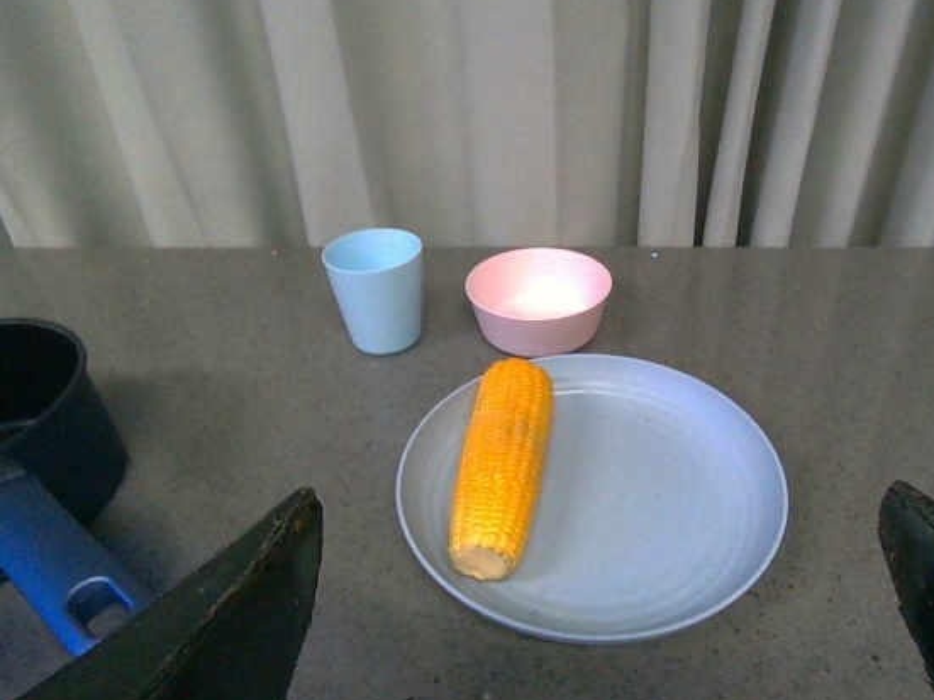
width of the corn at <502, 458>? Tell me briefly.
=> From the image, the width of the corn at <502, 458> is estimated at 4.6 cm.
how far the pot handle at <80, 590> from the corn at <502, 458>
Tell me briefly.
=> The distance separating the pot handle at <80, 590> and the corn at <502, 458> is roughly 20.0 cm.
